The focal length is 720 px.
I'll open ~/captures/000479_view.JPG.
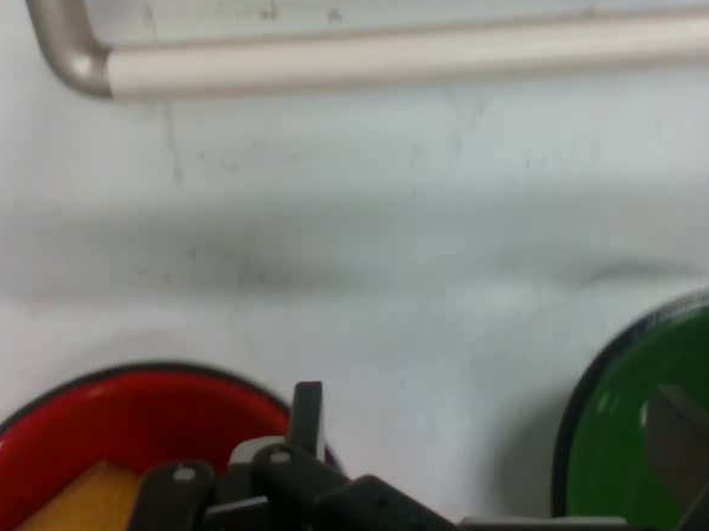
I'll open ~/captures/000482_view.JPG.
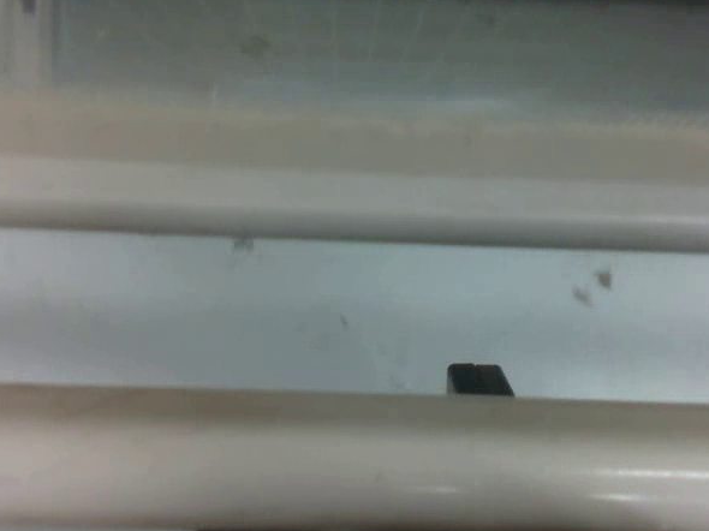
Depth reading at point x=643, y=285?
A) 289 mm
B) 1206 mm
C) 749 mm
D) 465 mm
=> A
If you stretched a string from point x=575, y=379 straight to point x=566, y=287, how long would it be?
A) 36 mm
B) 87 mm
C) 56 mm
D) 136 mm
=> A
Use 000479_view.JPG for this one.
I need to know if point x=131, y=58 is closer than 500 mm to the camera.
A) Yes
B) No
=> A
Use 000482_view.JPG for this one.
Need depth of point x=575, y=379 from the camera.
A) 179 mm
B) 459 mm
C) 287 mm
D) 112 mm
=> C
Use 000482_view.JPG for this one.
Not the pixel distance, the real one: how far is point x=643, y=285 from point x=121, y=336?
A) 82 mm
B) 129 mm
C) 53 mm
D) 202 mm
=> D
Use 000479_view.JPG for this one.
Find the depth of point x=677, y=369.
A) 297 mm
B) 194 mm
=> A
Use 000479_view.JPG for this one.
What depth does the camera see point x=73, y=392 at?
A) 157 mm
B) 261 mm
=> B
